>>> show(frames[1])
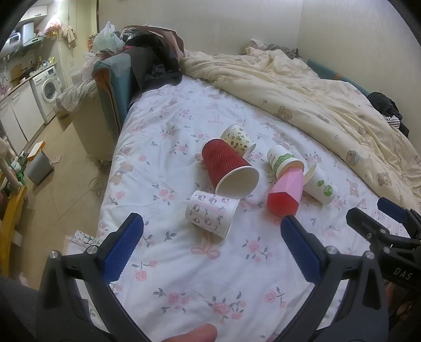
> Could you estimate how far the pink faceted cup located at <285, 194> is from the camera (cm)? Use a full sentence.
Relative to the camera, the pink faceted cup located at <285, 194> sits at a depth of 25.9 centimeters.
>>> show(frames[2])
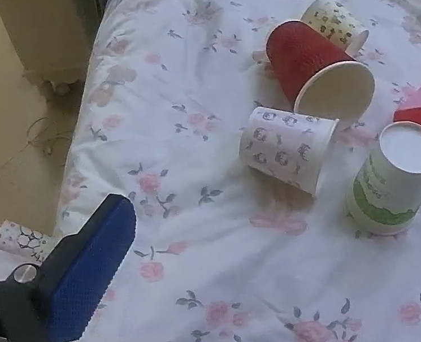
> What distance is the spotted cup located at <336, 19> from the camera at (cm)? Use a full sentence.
Measured from the camera, the spotted cup located at <336, 19> is 37.0 centimeters away.
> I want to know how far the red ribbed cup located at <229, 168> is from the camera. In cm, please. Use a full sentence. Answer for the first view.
The camera is separated from the red ribbed cup located at <229, 168> by 26.5 centimeters.
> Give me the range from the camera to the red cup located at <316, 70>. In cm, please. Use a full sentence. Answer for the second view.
The distance between the lens and the red cup located at <316, 70> is 28.5 centimeters.
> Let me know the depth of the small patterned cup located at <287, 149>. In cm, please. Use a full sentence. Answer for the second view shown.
The small patterned cup located at <287, 149> appears at a camera distance of 26.7 centimeters.
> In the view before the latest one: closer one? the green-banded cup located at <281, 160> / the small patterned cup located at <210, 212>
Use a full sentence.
Weighing the green-banded cup located at <281, 160> against the small patterned cup located at <210, 212> for camera distance, the nearer is the small patterned cup.
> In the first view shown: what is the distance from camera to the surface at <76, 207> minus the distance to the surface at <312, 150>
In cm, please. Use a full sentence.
The front-to-back separation from the surface at <312, 150> back to the surface at <76, 207> is 29.5 centimeters.
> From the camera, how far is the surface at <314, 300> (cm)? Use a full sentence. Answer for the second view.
The z-distance from the camera to the surface at <314, 300> is 24.6 centimeters.
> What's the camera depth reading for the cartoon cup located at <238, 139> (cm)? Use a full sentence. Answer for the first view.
The image puts the cartoon cup located at <238, 139> at a depth of 37.1 centimeters.
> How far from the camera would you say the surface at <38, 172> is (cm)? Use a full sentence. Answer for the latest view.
The camera's distance to the surface at <38, 172> comes out to 92.9 centimeters.
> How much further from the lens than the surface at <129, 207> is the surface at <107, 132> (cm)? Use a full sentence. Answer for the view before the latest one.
From the viewpoint, the surface at <107, 132> is farther than the surface at <129, 207> by approximately 41.9 centimeters.
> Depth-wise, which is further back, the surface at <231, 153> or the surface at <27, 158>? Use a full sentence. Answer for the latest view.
From the camera's viewpoint, the farther of the surface at <231, 153> and the surface at <27, 158> is the surface at <27, 158>.
